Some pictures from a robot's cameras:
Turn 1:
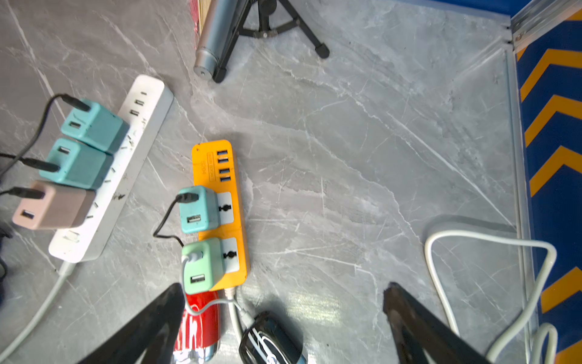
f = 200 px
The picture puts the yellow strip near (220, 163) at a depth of 24.8 centimetres.
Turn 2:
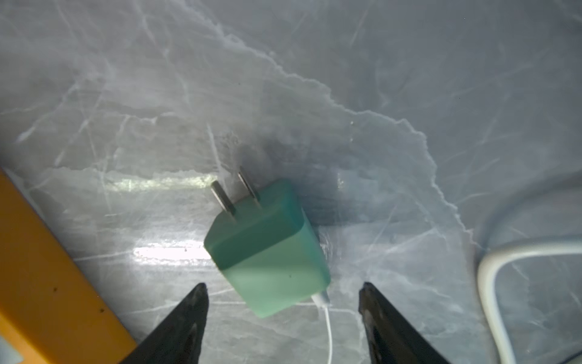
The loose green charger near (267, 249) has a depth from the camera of 8.4 centimetres.
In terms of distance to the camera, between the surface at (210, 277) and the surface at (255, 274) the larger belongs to the surface at (210, 277).
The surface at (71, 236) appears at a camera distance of 10.7 centimetres.
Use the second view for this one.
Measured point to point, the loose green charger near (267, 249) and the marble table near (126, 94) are 8.7 centimetres apart.
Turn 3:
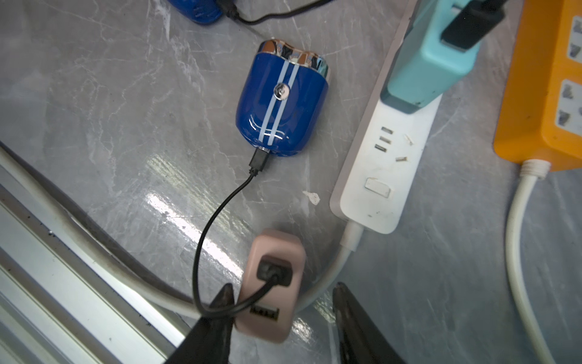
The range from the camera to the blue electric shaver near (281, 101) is 13.2 centimetres.
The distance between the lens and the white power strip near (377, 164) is 13.6 centimetres.
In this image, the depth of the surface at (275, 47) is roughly 13.4 centimetres.
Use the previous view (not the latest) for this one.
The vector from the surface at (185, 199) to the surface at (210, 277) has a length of 4.6 centimetres.
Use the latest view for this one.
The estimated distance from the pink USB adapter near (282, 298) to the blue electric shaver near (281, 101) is 10.5 centimetres.
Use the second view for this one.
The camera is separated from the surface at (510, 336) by 13.9 centimetres.
